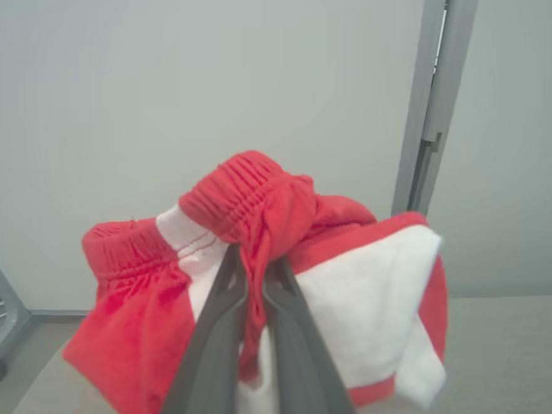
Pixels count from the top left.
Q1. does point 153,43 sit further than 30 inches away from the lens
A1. no

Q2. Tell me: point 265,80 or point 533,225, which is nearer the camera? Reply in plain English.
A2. Of point 265,80 and point 533,225, nearest the camera position is point 265,80.

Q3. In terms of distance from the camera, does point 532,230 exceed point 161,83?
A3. yes

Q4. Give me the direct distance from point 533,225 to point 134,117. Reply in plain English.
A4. A straight line from point 533,225 to point 134,117 would be 30.2 inches long.

